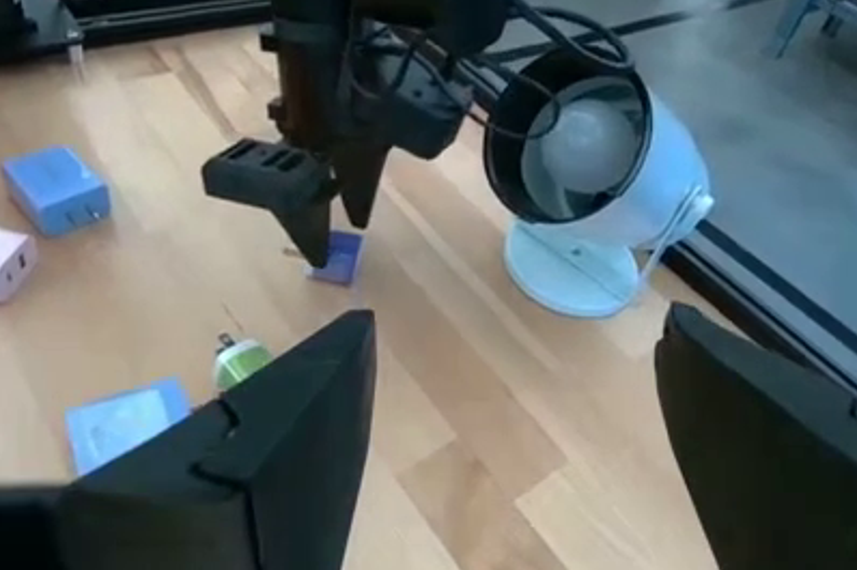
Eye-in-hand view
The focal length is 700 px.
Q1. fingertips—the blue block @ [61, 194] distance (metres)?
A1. approximately 0.439 m

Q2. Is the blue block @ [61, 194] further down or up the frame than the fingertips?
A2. up

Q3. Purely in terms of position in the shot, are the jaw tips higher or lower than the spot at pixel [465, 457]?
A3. higher

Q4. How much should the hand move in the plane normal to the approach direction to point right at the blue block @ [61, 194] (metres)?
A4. left by 0.270 m; down by 0.088 m

